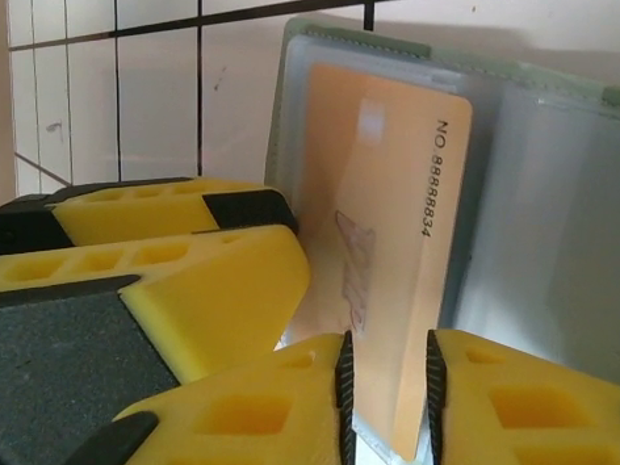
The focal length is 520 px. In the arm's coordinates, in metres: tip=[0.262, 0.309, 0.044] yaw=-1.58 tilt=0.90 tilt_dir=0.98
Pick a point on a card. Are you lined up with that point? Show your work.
Card: at (386, 141)
Spot straight below the gripper: (470, 327)
Offset right in the image ≈ -0.018 m
Offset up in the image ≈ 0.040 m
Image right, in the arm's axes = (cos(yaw), sin(yaw)) = (cos(-1.58), sin(-1.58)) = (-0.009, -1.000)
Image up, in the arm's axes = (-sin(yaw), cos(yaw)) = (1.000, -0.009)
Move = offset right * image right + offset up * image up = -0.018 * (-0.009, -1.000) + 0.040 * (1.000, -0.009) = (0.040, 0.018) m
Target = tip + move = (0.262, 0.309) + (0.040, 0.018) = (0.302, 0.327) m
Length of the move = sqrt(0.040^2 + 0.018^2) = 0.044 m
Lined up (within 0.02 m)? 0.044 >= 0.02, so no
